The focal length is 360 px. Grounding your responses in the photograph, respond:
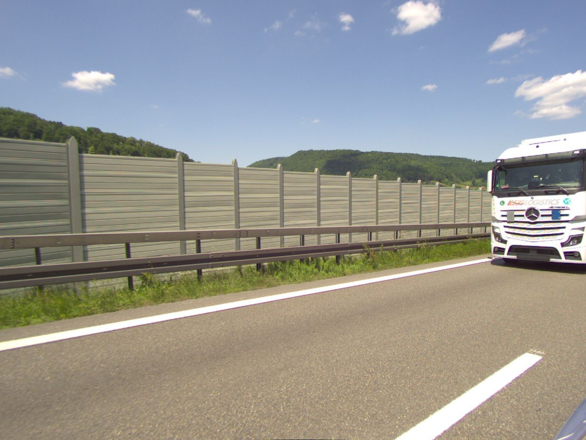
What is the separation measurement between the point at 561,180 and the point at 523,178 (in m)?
1.15

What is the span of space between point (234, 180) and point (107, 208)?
4175 millimetres

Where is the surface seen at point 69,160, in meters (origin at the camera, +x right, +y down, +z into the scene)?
(-5.94, -1.53, 9.90)

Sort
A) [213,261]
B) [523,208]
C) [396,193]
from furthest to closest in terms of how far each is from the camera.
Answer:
1. [396,193]
2. [523,208]
3. [213,261]

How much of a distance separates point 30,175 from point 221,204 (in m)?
5.33

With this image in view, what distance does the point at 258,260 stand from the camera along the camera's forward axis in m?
8.01

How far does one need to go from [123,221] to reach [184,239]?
15.2 ft

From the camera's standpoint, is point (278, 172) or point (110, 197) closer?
point (110, 197)

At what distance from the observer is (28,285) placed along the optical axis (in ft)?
18.3

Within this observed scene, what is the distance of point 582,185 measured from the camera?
9181 mm

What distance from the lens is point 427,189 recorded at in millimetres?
20895

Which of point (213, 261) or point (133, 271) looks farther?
point (213, 261)

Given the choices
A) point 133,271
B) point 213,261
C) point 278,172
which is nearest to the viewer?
point 133,271

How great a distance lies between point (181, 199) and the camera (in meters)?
11.8

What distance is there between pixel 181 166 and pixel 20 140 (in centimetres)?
408

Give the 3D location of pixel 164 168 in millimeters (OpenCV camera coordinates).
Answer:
(-3987, -1560, 11474)

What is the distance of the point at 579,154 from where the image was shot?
9.30m

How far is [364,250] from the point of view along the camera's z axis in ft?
33.3

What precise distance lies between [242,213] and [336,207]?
4.83 metres

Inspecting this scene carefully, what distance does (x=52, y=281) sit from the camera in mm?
5769

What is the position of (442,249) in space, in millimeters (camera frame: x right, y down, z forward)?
(5146, 988, 12282)

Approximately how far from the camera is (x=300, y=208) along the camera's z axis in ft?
49.0

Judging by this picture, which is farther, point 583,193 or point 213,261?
point 583,193
